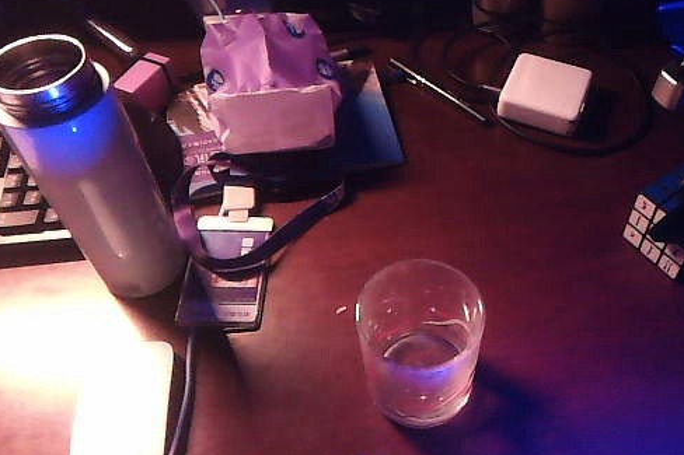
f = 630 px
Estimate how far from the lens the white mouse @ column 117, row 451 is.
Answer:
about 407 millimetres
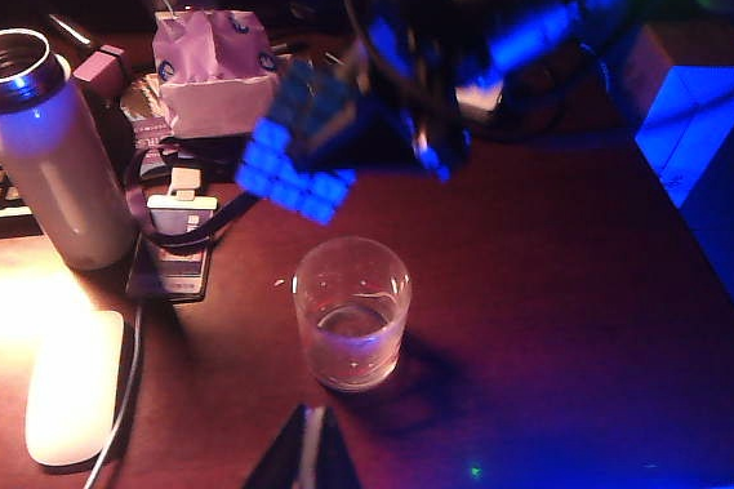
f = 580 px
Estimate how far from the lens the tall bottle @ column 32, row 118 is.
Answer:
about 370 millimetres
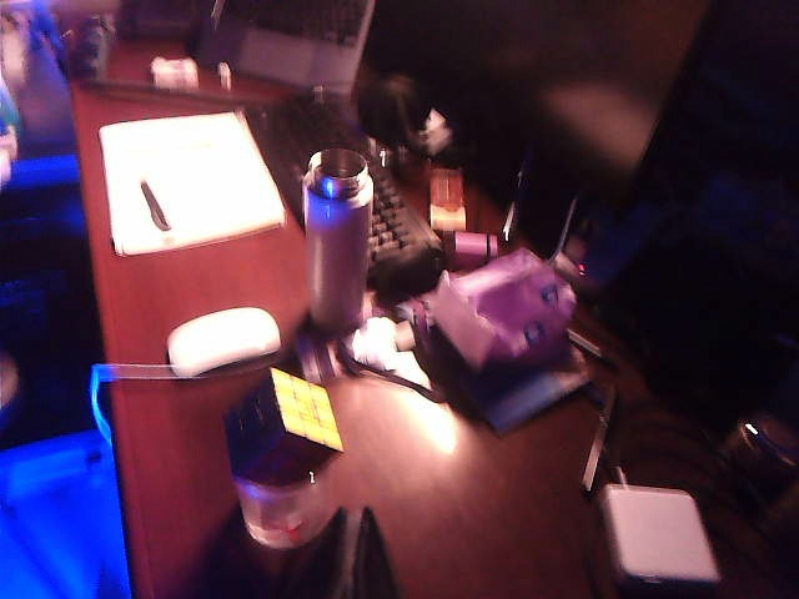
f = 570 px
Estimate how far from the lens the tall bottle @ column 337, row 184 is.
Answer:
about 528 millimetres
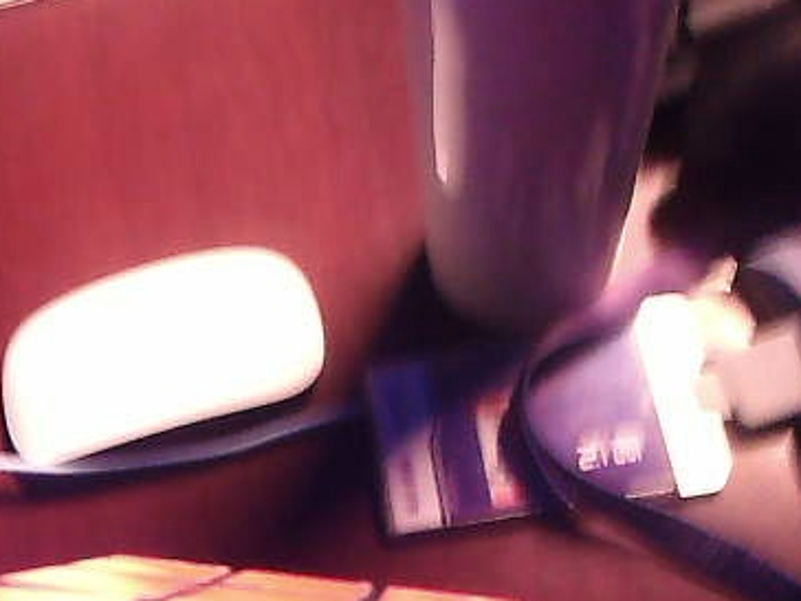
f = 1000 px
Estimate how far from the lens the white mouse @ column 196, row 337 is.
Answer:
about 342 millimetres
